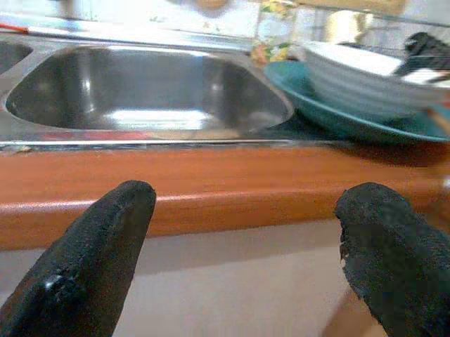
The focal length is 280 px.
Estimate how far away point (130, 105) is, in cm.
58.6
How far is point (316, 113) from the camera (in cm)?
26.3
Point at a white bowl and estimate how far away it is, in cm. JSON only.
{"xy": [352, 78], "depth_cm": 24.5}
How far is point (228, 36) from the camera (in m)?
0.644
